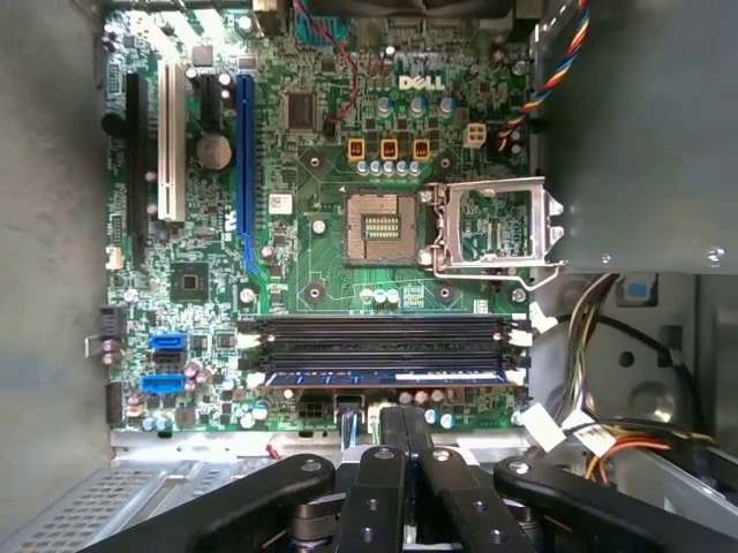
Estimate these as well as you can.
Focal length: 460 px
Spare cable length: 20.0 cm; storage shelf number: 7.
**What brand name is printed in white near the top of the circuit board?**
Dell

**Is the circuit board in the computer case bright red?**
No, it is green.

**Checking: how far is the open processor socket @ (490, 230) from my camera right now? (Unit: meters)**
0.266 m

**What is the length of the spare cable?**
20.0 cm

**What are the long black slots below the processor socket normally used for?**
Holding memory modules

